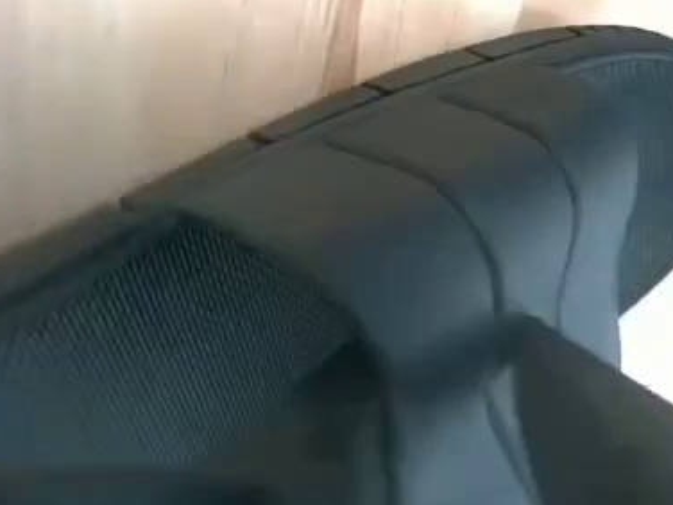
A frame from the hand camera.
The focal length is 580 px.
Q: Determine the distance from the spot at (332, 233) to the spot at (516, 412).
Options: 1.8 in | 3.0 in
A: 1.8 in
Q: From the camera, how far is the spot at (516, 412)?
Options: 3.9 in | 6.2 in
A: 3.9 in
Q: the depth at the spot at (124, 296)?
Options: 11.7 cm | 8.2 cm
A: 11.7 cm
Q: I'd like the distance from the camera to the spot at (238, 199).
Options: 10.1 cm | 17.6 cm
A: 10.1 cm
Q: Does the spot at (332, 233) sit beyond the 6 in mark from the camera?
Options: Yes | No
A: No
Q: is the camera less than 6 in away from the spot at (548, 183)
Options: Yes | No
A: Yes
